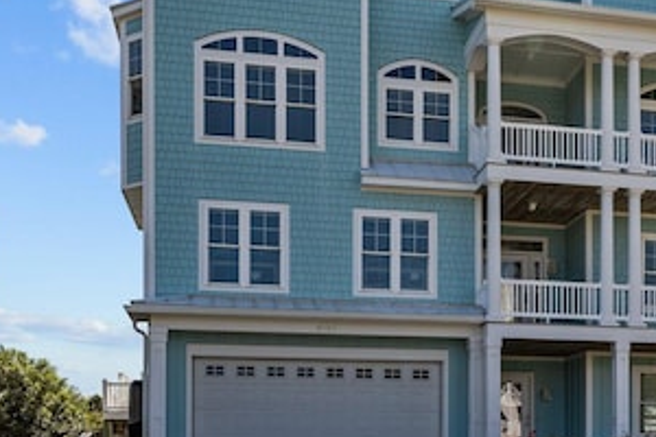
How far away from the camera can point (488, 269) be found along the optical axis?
78.0 feet

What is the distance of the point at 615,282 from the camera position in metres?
25.4

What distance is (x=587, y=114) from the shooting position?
25.3 m

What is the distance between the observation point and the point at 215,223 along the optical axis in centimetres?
2373

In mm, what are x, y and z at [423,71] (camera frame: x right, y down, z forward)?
(2049, -3193, 25048)

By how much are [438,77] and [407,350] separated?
232 inches

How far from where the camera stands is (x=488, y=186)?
2369 centimetres

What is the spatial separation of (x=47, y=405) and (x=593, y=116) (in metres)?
24.6

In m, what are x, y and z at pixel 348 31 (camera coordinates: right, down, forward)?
(0.43, -3.89, 24.19)

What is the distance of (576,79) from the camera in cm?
2648

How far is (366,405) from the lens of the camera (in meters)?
24.2

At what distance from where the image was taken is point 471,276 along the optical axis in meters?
24.7

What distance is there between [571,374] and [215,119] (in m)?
9.88

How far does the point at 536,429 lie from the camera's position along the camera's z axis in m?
26.5

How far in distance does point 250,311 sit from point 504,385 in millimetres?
7665

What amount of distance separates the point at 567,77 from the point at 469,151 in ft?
11.7

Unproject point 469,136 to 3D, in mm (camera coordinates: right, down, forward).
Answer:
(3047, -1772, 25051)

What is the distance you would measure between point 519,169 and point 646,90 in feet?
15.7
